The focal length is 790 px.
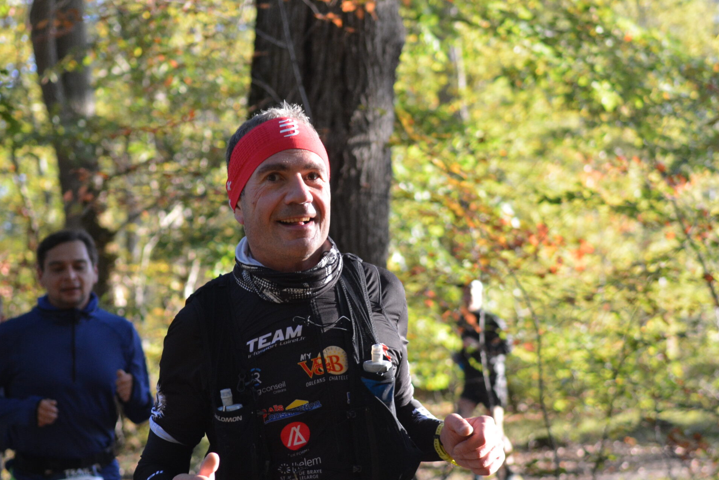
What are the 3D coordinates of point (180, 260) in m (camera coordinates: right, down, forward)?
(-3.06, 0.35, 13.36)

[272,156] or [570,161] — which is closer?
[272,156]

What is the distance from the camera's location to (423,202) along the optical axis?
7.01 metres

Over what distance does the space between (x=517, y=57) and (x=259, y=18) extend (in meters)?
9.81

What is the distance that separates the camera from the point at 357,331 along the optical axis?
211 cm

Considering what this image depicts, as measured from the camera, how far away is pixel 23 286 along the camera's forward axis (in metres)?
11.5

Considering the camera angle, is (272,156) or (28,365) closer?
(272,156)

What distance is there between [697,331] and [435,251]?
214 centimetres

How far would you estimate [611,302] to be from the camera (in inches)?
229

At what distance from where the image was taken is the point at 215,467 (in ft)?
5.56

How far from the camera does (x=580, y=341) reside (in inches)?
235

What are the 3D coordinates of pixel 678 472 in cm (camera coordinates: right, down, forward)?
(395, 288, 975)

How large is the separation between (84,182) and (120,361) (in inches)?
166

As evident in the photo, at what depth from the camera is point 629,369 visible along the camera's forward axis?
5421 mm

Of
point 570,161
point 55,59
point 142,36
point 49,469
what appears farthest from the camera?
point 570,161

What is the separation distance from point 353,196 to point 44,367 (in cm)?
205

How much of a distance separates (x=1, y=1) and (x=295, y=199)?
416 inches

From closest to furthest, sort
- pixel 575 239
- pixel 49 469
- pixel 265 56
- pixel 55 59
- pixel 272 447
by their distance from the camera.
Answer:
1. pixel 272 447
2. pixel 49 469
3. pixel 265 56
4. pixel 575 239
5. pixel 55 59

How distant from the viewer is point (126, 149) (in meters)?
9.59

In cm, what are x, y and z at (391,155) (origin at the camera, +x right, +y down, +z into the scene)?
(21, -56, 520)

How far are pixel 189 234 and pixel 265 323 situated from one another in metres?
5.97

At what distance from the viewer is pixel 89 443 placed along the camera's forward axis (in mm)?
3941
